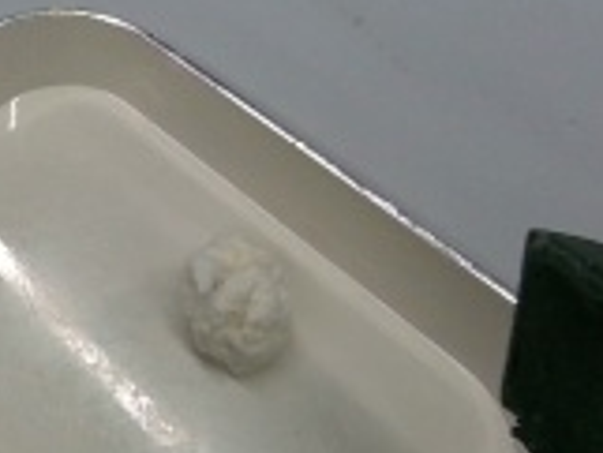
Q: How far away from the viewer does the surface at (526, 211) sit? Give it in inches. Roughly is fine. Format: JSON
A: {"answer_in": 7}
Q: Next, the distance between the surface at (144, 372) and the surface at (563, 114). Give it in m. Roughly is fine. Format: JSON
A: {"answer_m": 0.11}
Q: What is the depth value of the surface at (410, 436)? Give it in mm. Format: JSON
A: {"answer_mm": 147}
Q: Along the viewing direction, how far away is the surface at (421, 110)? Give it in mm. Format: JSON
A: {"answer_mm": 189}
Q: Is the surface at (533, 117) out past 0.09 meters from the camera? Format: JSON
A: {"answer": true}
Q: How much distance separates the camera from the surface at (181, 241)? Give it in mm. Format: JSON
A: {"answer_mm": 165}
